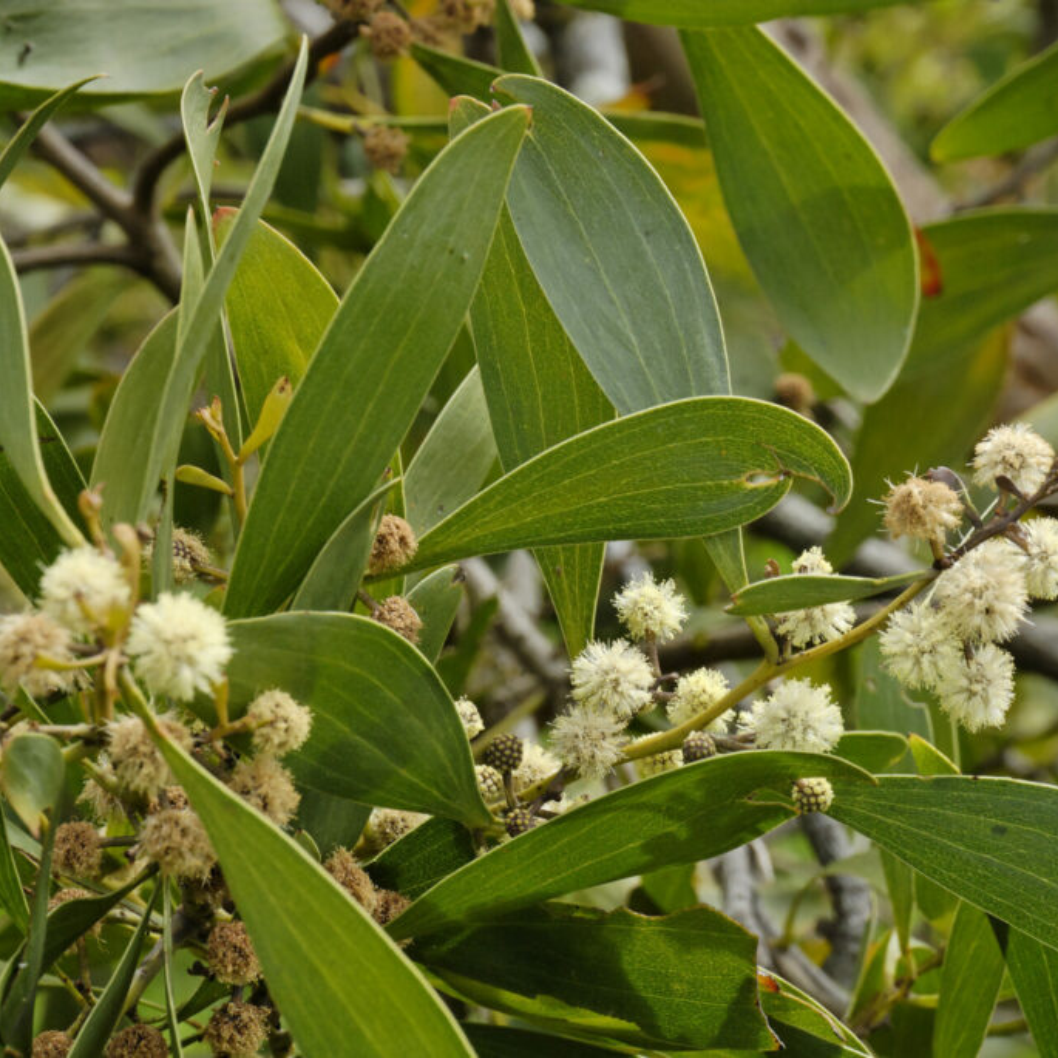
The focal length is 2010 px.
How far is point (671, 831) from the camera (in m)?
0.226
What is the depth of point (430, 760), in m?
0.216
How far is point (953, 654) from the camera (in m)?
0.232
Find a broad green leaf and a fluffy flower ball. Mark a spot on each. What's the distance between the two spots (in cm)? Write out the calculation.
Broad green leaf: at (373, 365), depth ~ 21.0 cm
Fluffy flower ball: at (178, 646), depth ~ 19.4 cm
Gap in the image plane ~ 3.3 cm
Depth gap = 21.0 - 19.4 = 1.6 cm
Distance = sqrt(gap in the image plane**2 + depth gap**2) = sqrt(3.3**2 + 1.6**2) = 3.7 cm
